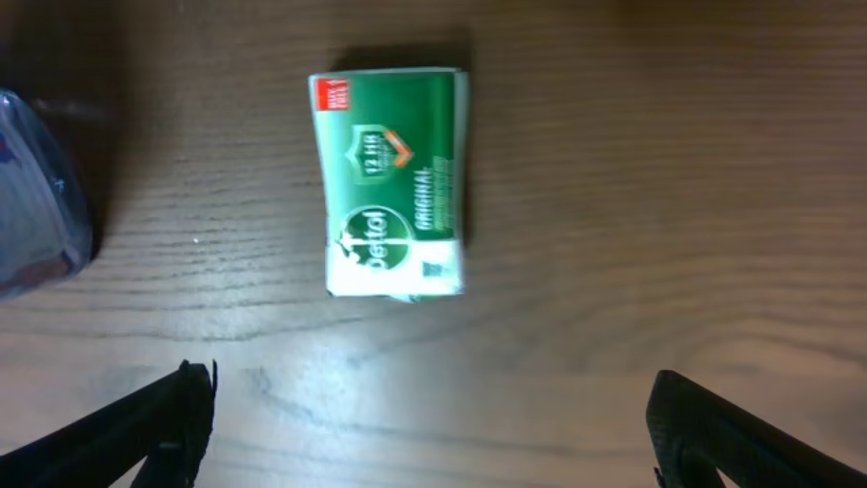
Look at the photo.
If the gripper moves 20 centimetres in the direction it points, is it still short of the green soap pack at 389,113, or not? No.
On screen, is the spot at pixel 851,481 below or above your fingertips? The spot at pixel 851,481 appears below the fingertips in the photo.
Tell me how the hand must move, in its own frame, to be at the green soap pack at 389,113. Shift 1.5 centimetres to the left, 4.8 centimetres up and 8.7 centimetres forward.
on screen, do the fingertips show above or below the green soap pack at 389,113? In the 2D image, the fingertips are below the green soap pack at 389,113.
